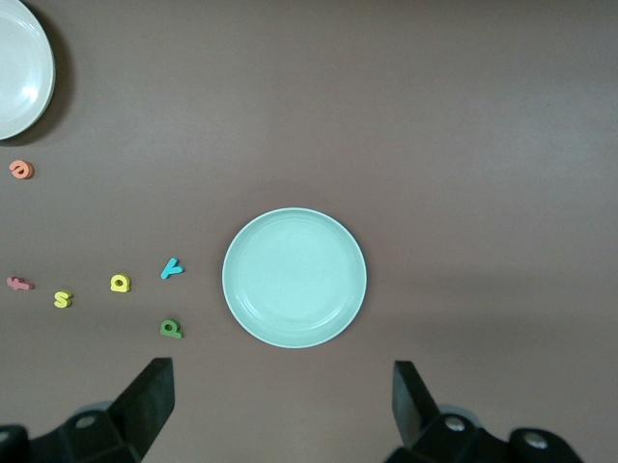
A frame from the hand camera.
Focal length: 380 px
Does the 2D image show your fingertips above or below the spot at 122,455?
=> above
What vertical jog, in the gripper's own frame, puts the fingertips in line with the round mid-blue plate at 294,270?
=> 3.6 cm down
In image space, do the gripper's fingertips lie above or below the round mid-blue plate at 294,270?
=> below
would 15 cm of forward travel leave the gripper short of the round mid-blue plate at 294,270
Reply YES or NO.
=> YES
